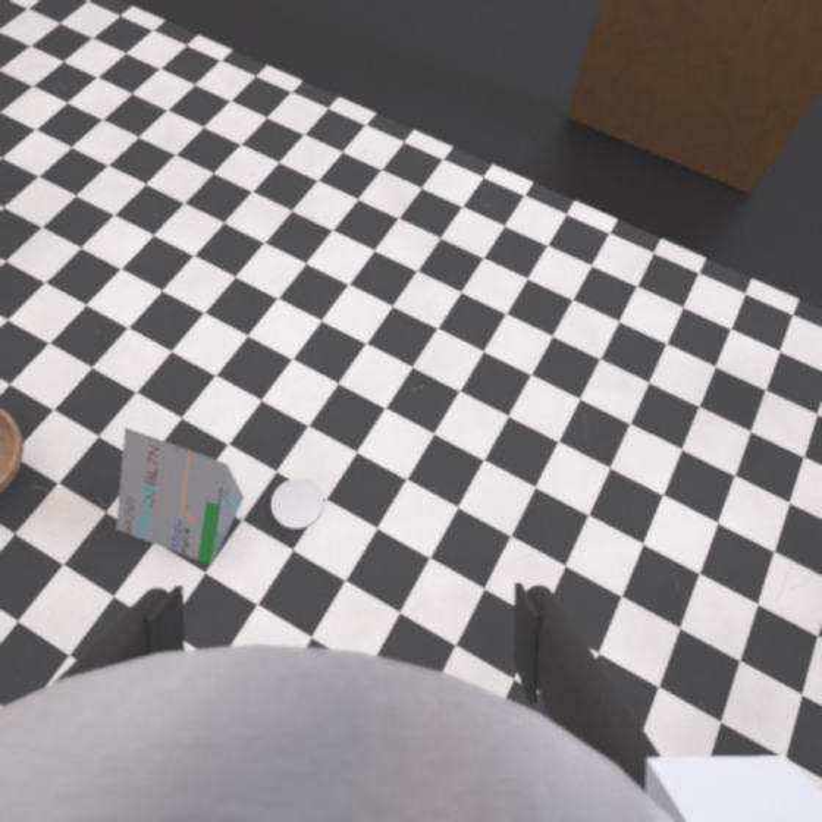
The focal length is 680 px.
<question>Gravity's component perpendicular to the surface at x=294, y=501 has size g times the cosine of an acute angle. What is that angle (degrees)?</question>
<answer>~0°</answer>
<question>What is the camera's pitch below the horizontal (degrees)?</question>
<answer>~63°</answer>
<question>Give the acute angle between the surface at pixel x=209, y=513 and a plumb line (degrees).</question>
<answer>~39°</answer>
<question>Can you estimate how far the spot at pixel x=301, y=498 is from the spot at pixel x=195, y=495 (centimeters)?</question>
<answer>~5 centimeters</answer>
